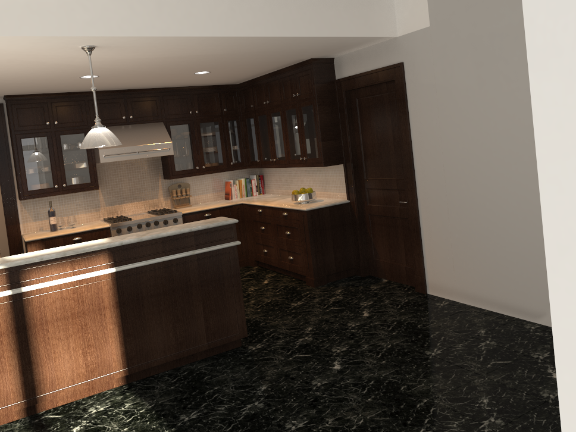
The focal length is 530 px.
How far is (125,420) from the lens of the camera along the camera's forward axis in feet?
11.8

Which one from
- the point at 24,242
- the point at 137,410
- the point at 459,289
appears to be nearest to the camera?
the point at 137,410

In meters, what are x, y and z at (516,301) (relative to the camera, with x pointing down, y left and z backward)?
(0.71, -1.91, -4.47)

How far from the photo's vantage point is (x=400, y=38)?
5036 mm

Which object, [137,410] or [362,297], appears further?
[362,297]

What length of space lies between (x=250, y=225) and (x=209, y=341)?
3.06 metres

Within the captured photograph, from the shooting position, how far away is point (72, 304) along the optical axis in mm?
3825

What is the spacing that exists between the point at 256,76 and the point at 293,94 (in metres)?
0.89

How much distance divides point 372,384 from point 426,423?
581mm

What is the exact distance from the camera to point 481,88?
4.34 metres

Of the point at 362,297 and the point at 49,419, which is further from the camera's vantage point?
the point at 362,297

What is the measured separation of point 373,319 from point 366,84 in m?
2.47

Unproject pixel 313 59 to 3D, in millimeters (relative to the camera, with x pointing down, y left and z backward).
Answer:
(-1783, -289, -5865)

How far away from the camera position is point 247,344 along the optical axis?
464cm

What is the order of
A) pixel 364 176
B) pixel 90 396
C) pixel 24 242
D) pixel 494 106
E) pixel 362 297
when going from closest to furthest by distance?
pixel 90 396
pixel 494 106
pixel 362 297
pixel 364 176
pixel 24 242

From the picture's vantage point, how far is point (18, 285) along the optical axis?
3630 millimetres

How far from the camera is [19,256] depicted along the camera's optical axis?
377 centimetres

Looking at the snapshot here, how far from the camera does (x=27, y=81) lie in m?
5.29

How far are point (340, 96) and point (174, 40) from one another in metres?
2.47

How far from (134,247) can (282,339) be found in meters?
1.52

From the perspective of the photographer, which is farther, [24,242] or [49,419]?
[24,242]

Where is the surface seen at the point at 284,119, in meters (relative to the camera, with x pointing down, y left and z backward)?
(-1.23, 0.04, -6.63)

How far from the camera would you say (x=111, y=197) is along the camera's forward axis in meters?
7.09
